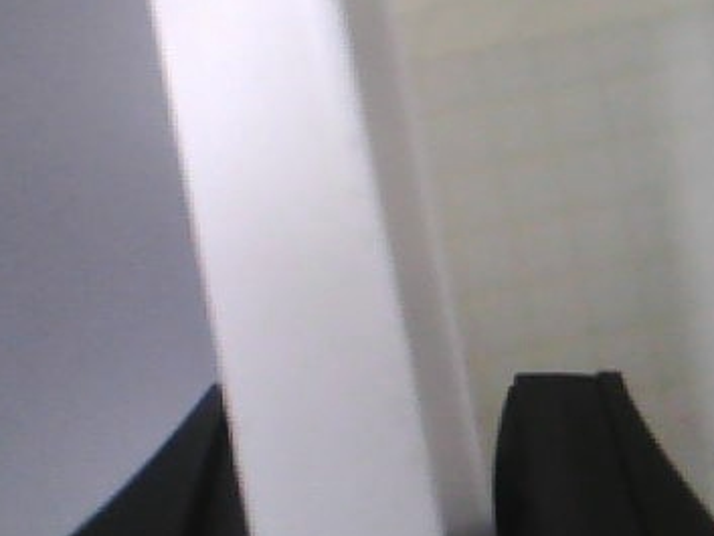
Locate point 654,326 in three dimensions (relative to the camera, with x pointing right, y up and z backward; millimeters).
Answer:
(88, -17, -293)

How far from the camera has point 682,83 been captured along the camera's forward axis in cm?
29.2

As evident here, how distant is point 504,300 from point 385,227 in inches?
8.21

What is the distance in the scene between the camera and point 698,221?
293 millimetres

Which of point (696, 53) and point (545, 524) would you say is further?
point (696, 53)

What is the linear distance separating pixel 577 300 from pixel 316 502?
8.62 inches

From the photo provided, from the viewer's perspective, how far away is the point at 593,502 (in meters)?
0.088

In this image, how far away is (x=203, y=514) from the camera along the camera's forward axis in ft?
0.293

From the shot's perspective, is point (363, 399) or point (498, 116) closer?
point (363, 399)

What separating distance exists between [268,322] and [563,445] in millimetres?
32

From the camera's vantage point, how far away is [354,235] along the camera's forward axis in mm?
83

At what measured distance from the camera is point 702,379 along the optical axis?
0.294 meters

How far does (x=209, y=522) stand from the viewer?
89 millimetres

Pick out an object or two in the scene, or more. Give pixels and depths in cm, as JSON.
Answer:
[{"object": "wall", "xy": [379, 421], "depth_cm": 8.3}]

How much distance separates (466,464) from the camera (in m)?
0.086

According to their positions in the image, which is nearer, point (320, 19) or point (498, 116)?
point (320, 19)

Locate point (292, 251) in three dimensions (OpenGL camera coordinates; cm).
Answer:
(-0.5, 0.1, -8.3)

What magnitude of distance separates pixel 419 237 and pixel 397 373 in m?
0.013
